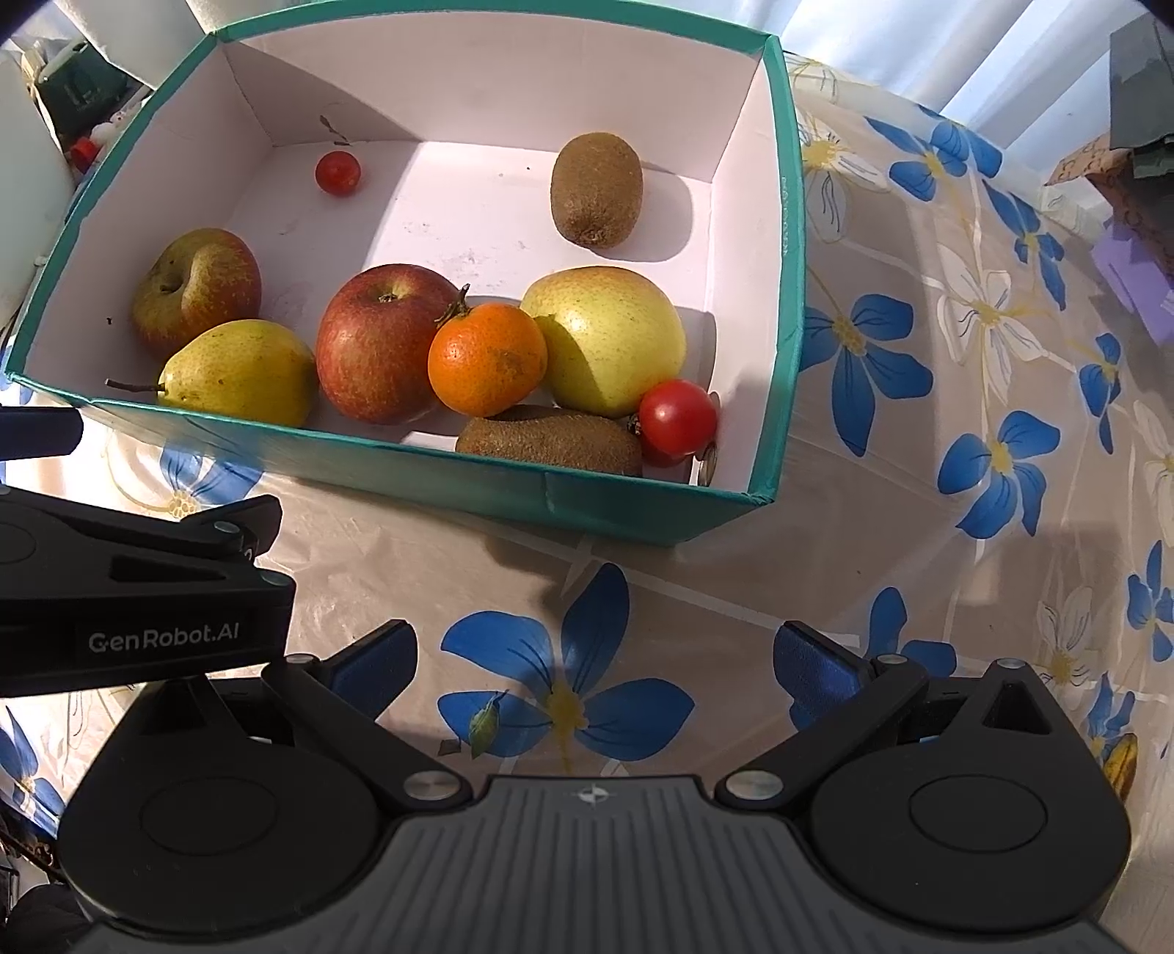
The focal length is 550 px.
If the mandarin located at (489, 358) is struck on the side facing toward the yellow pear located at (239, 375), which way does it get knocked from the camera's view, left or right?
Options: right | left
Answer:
right
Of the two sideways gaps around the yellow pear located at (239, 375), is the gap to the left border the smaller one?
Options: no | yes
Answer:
yes
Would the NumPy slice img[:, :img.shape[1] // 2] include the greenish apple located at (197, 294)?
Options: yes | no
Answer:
yes
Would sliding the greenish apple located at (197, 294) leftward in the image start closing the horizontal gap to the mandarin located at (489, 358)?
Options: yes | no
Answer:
no
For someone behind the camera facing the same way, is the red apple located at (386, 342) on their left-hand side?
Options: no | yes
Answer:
yes
